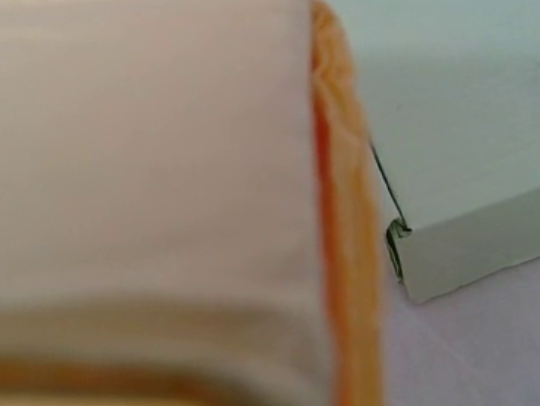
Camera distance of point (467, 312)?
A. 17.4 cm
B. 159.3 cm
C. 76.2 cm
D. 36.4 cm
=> A
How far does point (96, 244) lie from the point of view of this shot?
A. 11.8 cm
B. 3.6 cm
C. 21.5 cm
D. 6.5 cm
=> A
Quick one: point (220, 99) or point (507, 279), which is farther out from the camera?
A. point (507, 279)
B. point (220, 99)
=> A
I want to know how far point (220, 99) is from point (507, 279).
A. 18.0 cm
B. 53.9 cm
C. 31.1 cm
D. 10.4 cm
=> D
